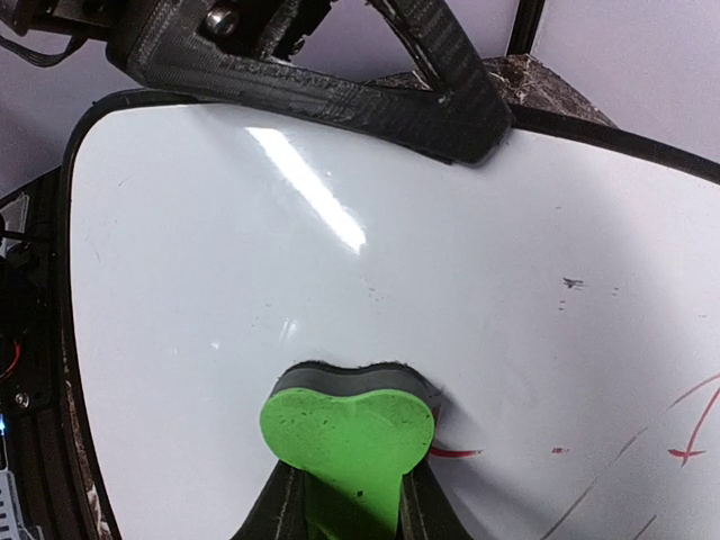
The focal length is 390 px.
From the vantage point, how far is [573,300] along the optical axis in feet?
0.278

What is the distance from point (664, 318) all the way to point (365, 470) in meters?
0.089

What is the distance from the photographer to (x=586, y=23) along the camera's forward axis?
0.414m

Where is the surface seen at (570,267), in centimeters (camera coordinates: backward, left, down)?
(-8.4, -5.4, -0.1)

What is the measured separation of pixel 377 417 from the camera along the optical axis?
0.077 metres

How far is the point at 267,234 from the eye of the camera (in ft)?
0.304

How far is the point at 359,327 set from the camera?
9.3cm

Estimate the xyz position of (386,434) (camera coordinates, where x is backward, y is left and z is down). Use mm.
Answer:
(-77, -8, 35)

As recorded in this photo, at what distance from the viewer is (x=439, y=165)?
0.276 feet

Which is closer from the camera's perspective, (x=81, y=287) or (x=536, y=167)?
(x=536, y=167)

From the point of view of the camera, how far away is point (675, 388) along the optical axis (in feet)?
0.274

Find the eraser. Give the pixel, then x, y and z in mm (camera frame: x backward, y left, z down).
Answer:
(347,428), at (-77, 1, 33)

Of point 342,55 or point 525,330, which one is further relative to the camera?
point 342,55

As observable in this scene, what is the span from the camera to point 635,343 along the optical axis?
0.275ft

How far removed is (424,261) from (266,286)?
39mm

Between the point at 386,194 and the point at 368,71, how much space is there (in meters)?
0.475

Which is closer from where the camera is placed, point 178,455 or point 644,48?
point 178,455

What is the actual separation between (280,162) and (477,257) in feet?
0.170
